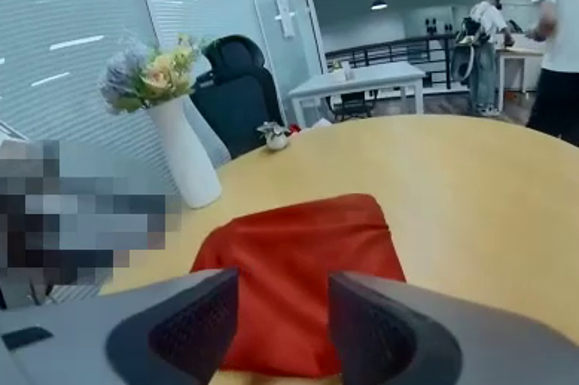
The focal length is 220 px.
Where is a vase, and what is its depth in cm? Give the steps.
Pixel: (192, 170)
Edge pixels: (167, 161), (203, 146)
Size in the image = sqrt((203 - 167)**2 + (161 - 146)**2) = 39 px
Physical size ~ 8.2 cm
Distance = focal length * physical size / size in the image = 220 * 8.2 / 39 = 46.3 cm
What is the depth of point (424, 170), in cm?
39.5
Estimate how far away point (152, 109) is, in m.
0.398
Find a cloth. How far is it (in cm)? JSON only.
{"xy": [285, 253], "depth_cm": 22.8}
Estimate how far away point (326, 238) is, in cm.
22.9
